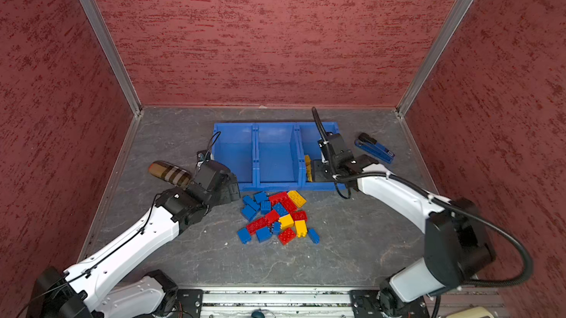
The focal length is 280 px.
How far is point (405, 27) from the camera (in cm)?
96.9
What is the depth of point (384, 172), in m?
0.591
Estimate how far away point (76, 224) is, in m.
0.874
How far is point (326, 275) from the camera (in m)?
0.813
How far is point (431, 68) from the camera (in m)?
1.068
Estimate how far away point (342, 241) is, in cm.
87.3
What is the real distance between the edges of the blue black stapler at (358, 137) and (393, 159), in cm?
15.0
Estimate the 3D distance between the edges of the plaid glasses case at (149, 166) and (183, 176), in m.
0.140
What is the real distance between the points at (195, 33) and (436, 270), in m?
0.947
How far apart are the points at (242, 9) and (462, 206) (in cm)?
79.8
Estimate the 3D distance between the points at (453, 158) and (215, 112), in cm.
92.5
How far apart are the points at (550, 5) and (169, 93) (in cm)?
121.9
